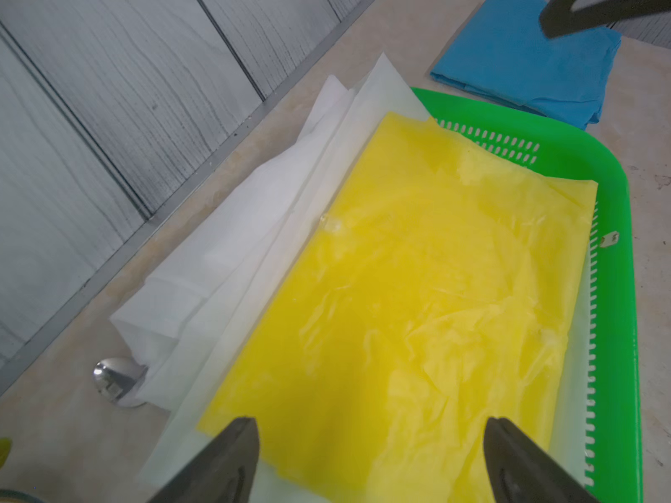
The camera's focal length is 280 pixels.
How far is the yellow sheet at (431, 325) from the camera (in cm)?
17.6
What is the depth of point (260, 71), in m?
0.395
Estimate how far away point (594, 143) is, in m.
0.259
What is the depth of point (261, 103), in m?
0.414
